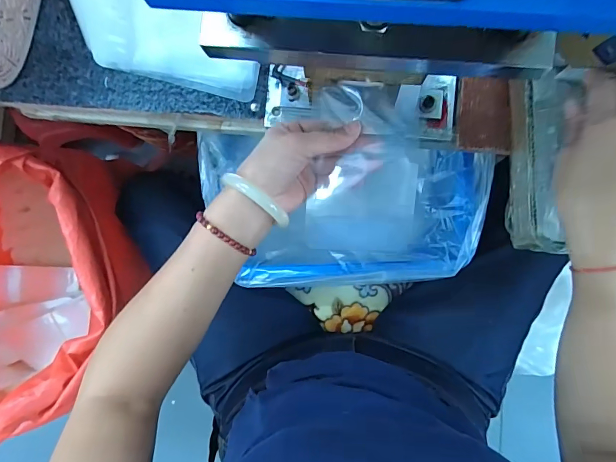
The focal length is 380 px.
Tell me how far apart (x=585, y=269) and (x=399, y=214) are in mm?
277

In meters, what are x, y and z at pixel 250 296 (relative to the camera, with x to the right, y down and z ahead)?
(-0.091, 0.105, 0.608)

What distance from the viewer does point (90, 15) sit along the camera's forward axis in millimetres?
387

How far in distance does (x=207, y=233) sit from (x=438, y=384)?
13.38 inches

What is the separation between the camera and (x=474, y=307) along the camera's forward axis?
52.2cm

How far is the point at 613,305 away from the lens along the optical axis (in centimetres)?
30.4

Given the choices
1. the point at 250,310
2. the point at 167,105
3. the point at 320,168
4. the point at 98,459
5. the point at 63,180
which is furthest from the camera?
the point at 250,310

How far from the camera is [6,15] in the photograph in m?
0.381

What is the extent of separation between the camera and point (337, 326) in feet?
2.032

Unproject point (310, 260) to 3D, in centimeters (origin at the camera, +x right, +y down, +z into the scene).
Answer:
(0.4, 4.5, 57.9)

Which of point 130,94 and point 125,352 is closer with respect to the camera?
point 125,352

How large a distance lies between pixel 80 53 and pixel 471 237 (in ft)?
1.705

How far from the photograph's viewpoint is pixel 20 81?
424 millimetres

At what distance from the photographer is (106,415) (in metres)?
0.305

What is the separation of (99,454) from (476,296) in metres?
0.459

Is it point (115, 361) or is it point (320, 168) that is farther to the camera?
point (320, 168)

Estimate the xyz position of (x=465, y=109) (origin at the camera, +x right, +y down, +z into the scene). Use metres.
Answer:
(0.168, -0.130, 0.408)

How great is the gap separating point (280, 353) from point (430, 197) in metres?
0.299

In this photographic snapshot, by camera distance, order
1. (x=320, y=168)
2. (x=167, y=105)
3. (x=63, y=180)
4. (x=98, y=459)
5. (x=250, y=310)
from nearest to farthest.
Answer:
(x=98, y=459) → (x=320, y=168) → (x=167, y=105) → (x=63, y=180) → (x=250, y=310)

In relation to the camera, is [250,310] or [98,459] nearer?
[98,459]

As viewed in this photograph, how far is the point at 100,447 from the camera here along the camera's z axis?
0.296 metres

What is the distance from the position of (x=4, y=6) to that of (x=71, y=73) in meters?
0.075

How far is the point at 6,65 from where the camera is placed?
0.402 metres
